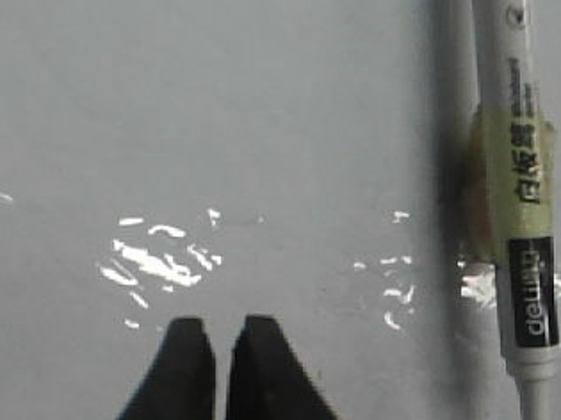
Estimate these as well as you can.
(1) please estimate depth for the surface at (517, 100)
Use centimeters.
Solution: Around 22.9cm.
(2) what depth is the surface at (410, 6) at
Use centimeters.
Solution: Around 24.4cm.
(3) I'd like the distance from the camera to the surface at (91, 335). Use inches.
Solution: 8.3in.
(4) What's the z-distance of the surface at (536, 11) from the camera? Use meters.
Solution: Its depth is about 0.261m.
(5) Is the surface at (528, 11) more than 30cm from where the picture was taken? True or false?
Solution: false
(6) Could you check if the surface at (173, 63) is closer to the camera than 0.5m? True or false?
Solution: true
